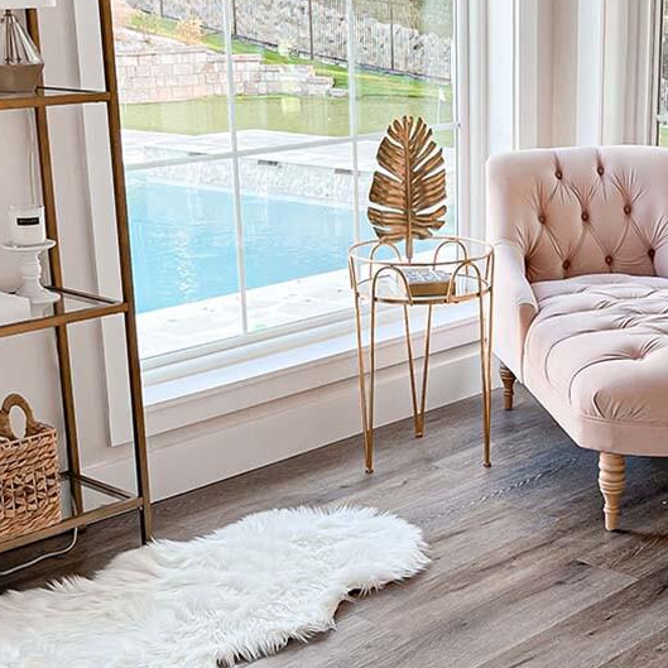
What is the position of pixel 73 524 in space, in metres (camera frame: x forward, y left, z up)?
(3.04, 0.59, -0.43)

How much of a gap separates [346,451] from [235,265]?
0.65 meters

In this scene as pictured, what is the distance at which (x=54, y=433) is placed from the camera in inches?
121

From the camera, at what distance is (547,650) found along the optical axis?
108 inches

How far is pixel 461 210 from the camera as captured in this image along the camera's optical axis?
14.3ft

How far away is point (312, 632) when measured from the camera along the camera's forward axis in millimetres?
2835

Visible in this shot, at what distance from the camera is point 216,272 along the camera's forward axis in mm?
3714

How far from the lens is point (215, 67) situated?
3.57 metres

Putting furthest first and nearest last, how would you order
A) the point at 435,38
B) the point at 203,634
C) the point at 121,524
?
the point at 435,38 → the point at 121,524 → the point at 203,634

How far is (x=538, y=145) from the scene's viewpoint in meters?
4.42

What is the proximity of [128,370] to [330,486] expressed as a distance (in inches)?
26.2

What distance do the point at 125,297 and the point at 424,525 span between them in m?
0.96

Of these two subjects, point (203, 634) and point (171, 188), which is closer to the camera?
point (203, 634)

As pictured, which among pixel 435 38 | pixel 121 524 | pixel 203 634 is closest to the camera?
pixel 203 634

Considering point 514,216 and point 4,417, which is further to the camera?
point 514,216

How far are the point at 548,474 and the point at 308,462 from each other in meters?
0.69

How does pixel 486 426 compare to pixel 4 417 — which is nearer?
pixel 4 417

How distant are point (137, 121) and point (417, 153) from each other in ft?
2.91

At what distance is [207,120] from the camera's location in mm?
3586

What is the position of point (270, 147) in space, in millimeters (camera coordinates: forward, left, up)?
(3753, 185, 546)

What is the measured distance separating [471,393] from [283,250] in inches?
34.9

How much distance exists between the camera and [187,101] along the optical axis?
3.54m

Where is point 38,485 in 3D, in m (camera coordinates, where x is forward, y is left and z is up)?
(3.03, 0.67, -0.34)
